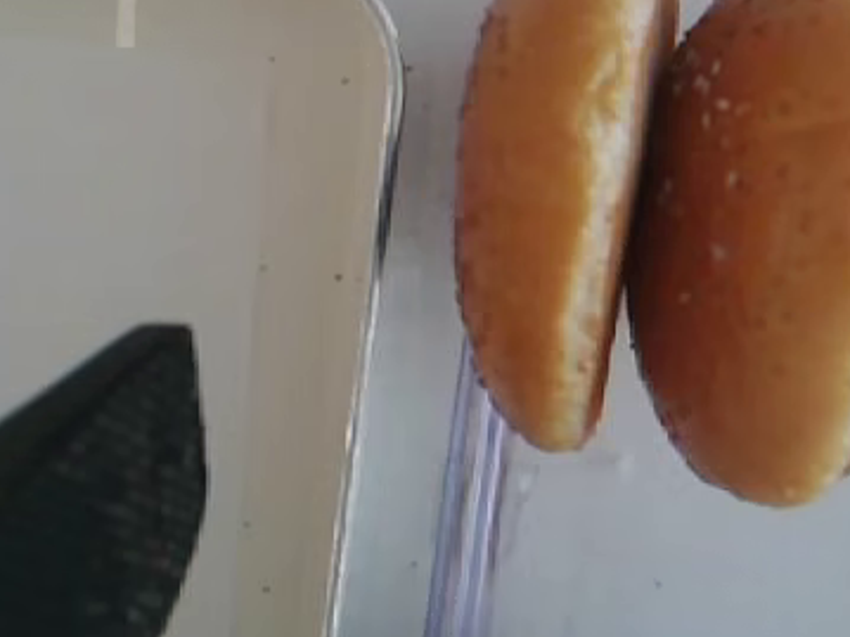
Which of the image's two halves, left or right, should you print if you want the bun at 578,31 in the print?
right

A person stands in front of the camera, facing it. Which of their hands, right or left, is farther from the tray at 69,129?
left

